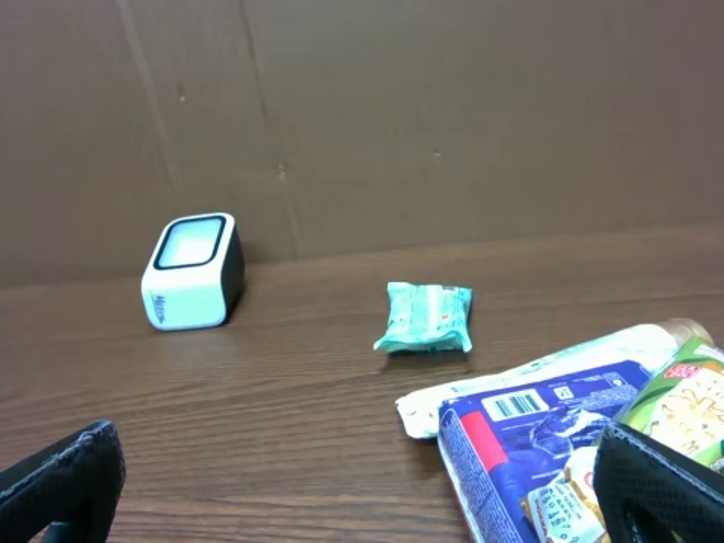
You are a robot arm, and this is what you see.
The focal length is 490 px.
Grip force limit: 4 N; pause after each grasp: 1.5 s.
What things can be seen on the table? A white and black device, a small teal packet, and a group of packaged goods.
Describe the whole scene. A wood-grain surface sits in front of a plain brown panel, with a few objects spread across it. A small rounded device is on the left, a little wrapped packet is near the middle, and several packages are bunched together at the lower right. Two dark gripper fingers reach in from the bottom corners.
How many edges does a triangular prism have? A triangular prism has nine edges.
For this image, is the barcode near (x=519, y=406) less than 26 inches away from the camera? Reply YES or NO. YES
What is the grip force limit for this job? The grip force limit is 4 N.
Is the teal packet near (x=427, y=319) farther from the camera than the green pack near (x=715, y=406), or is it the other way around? the teal packet
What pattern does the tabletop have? Dark wood grain.
